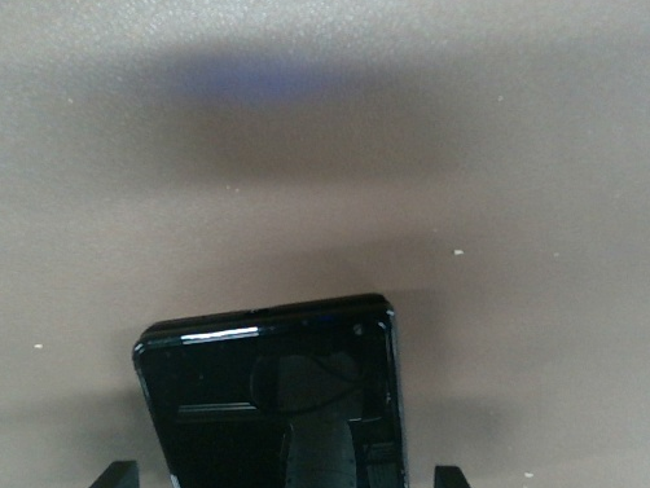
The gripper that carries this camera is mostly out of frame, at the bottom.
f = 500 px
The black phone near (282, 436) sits 27 millimeters from the gripper's fingertips.
